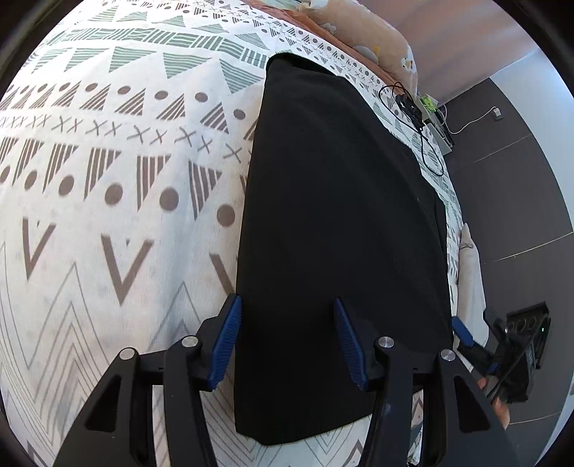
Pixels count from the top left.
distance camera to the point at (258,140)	0.153 meters.
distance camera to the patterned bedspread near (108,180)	0.111 meters.
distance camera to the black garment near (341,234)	0.143 meters.
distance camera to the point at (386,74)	0.579 meters.
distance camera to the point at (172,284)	0.122 meters.
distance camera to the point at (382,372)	0.061 meters.
